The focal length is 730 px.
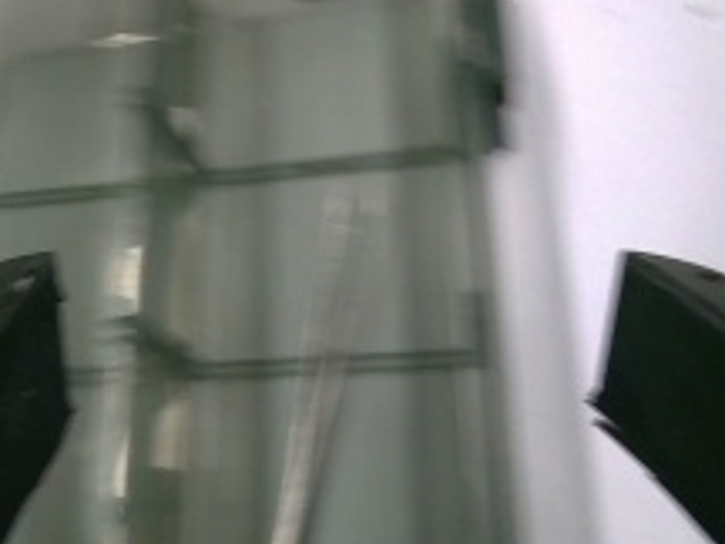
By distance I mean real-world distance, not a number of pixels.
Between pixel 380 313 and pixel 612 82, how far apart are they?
7.6 cm

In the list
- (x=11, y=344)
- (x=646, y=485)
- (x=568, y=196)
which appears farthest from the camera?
(x=568, y=196)

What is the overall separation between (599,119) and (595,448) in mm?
74

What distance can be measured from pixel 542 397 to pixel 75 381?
106mm

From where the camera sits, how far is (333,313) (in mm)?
165

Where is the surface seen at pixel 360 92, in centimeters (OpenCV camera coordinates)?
(-0.1, -4.4, 18.2)

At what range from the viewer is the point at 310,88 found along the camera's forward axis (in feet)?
0.604

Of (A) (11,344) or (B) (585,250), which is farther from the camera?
(B) (585,250)

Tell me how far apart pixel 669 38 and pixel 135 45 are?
13.4 centimetres

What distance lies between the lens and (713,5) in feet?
0.587

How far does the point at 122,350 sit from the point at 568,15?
0.134 meters

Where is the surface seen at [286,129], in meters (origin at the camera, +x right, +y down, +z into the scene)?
(-0.019, -0.035, 0.182)

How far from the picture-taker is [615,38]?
0.179 metres

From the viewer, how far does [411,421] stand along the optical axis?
0.156 m

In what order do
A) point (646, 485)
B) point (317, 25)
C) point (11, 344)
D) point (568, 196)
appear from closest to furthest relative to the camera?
point (11, 344)
point (646, 485)
point (568, 196)
point (317, 25)

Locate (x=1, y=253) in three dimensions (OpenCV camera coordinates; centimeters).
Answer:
(-9.4, -0.5, 18.0)

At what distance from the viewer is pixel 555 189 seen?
16.9cm

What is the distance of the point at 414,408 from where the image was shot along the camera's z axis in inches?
6.17

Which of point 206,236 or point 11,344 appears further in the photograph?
point 206,236

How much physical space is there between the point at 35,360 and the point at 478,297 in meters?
0.101

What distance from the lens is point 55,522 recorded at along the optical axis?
0.158m

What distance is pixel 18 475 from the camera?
0.079m

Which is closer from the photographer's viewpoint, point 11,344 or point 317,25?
point 11,344
